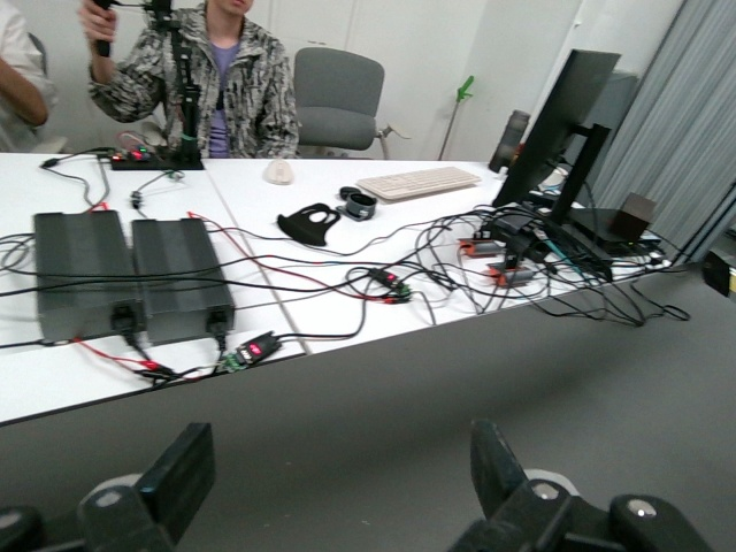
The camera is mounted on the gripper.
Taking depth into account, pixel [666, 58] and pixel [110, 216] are 2600 mm apart.
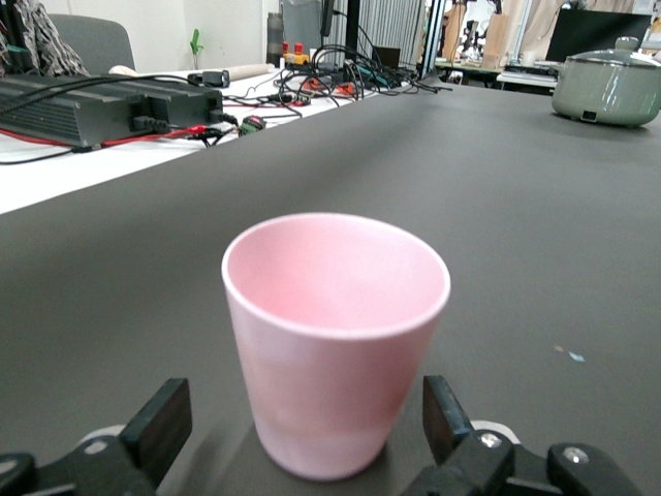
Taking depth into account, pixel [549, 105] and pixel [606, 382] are 1274 mm apart.
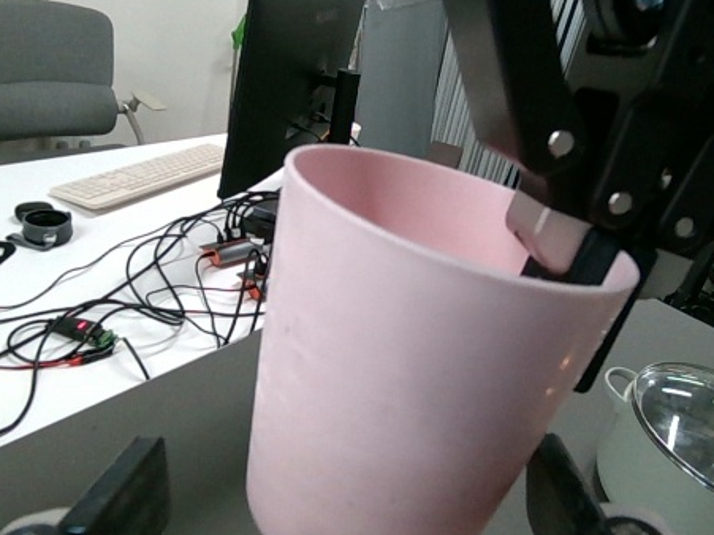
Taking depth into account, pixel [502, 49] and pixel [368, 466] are 85 mm apart.
